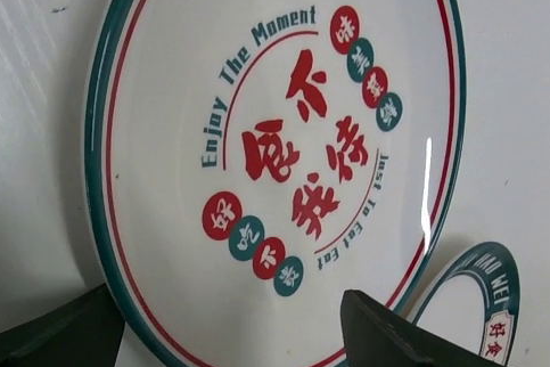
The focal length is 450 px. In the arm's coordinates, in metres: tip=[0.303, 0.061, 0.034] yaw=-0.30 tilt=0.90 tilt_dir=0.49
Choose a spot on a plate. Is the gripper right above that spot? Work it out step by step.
Plate: pixel (275, 122)
Where the gripper would land: (194, 279)
Gap right in the image ≈ 0.039 m
Gap up in the image ≈ 0.055 m
Image right, in the arm's axes = (cos(yaw), sin(yaw)) = (cos(-0.30), sin(-0.30)) = (0.955, -0.296)
Image up, in the arm's axes = (-sin(yaw), cos(yaw)) = (0.296, 0.955)
Move = gap right · image right + gap up · image up = 0.039 · (0.955, -0.296) + 0.055 · (0.296, 0.955) = (0.054, 0.041) m
Target = tip + move = (0.303, 0.061) + (0.054, 0.041) = (0.357, 0.102) m
Length of the move = √(0.054² + 0.041²) = 0.068 m
Lined up (within 0.02 m)? 0.068 ≥ 0.02, so no
